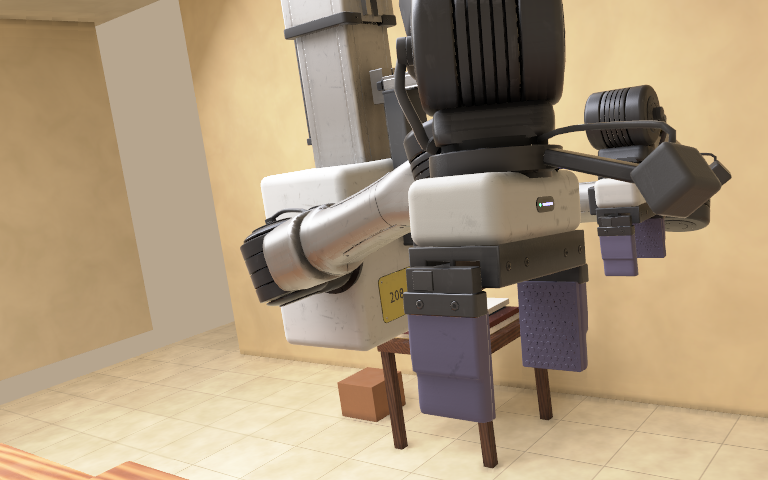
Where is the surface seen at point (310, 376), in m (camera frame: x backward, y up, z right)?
(-4.388, -0.832, -0.448)

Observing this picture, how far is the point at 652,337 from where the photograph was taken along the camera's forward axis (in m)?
3.21

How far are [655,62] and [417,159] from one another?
262.6 cm

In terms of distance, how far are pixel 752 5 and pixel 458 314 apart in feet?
9.50

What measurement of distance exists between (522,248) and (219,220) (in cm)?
478.4

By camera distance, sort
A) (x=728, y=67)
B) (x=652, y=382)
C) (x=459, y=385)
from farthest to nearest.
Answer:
(x=652, y=382) > (x=728, y=67) > (x=459, y=385)

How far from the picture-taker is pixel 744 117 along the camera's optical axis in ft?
9.21

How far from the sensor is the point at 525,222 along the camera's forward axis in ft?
1.15

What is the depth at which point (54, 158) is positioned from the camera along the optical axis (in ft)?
18.68

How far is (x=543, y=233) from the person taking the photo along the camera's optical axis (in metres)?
0.37

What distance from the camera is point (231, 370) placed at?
4.75 m

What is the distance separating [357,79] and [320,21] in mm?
103

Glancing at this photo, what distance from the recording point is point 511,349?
3690mm

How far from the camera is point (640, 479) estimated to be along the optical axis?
103.62 inches

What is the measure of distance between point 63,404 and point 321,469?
7.456ft

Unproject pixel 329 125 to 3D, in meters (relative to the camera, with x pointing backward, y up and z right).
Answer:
(-1.137, 0.181, -0.086)

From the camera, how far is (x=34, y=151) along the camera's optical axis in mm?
5574

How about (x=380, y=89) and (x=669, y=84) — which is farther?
(x=669, y=84)

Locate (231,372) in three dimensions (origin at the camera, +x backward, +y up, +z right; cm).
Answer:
(-470.8, -86.6, -99.7)

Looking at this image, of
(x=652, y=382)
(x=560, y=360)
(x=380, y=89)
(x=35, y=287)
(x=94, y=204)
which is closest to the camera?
(x=560, y=360)

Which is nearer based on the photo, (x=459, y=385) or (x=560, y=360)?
(x=459, y=385)

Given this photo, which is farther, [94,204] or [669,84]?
[94,204]

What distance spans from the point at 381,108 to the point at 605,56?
2.25 metres
